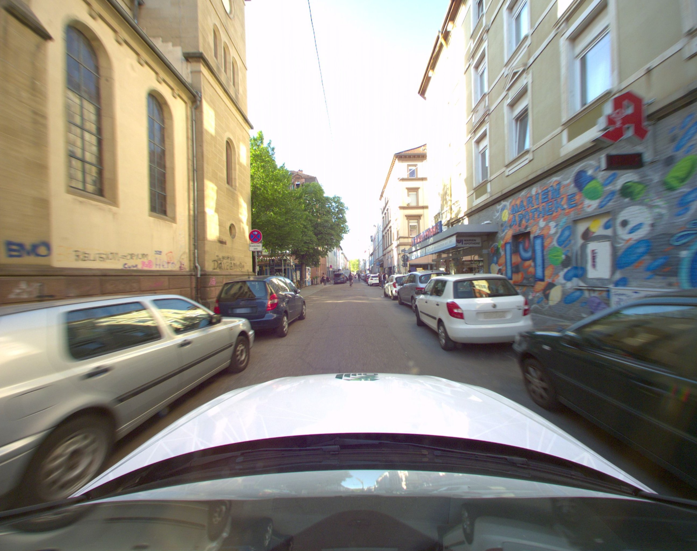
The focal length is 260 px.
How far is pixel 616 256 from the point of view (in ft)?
18.7

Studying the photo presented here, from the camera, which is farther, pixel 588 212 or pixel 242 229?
pixel 242 229

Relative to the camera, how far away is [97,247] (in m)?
6.86

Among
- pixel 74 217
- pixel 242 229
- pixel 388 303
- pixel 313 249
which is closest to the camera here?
pixel 74 217

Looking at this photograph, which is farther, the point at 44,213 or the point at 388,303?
the point at 388,303

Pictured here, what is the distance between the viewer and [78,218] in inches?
251

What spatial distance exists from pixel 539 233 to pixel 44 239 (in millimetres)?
12299

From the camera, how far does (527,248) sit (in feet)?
29.2

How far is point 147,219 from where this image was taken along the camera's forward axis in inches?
337

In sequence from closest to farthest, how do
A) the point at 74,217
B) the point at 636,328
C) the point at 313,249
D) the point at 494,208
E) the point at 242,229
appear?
1. the point at 636,328
2. the point at 74,217
3. the point at 494,208
4. the point at 242,229
5. the point at 313,249

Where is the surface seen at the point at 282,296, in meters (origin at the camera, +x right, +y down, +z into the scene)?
(-1.87, 0.58, 6.83)

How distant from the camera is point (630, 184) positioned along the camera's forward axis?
537cm

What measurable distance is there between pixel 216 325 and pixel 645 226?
8.03 metres

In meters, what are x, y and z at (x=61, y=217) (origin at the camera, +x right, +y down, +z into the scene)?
(-6.73, -1.28, 6.00)

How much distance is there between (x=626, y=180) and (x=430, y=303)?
4764 mm

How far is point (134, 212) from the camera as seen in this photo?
8.05 metres

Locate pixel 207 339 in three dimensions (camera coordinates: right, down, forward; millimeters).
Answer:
(-1892, 836, 3380)

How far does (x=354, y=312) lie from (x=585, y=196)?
7.63m

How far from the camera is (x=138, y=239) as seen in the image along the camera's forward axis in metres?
8.16

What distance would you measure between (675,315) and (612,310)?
1.50ft

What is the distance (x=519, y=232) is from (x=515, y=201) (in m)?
1.18

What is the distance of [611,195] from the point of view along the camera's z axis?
5812mm

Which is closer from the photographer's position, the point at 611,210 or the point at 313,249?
the point at 611,210
